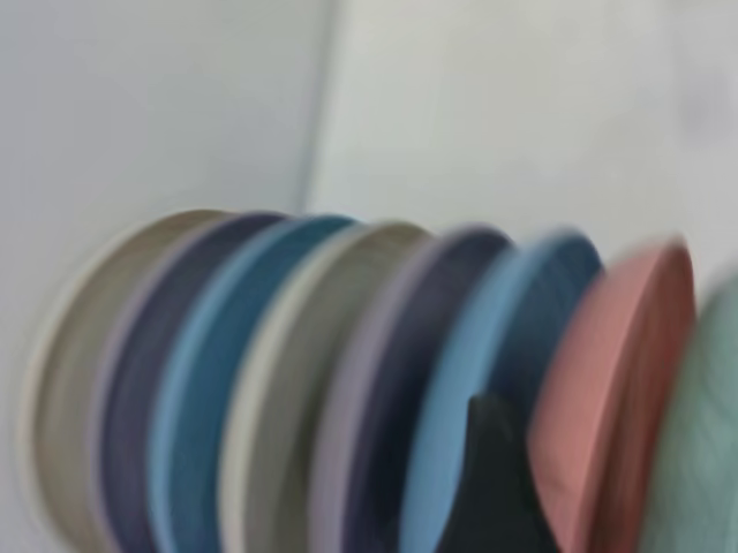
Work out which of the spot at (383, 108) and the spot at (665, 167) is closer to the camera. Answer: spot at (665, 167)
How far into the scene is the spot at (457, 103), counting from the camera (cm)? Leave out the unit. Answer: 43.1
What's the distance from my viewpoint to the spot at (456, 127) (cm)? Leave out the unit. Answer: 42.8
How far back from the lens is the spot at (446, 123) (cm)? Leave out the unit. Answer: 43.2
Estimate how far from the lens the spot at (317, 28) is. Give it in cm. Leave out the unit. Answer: 47.5
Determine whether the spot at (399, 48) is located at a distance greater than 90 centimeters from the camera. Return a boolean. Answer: False
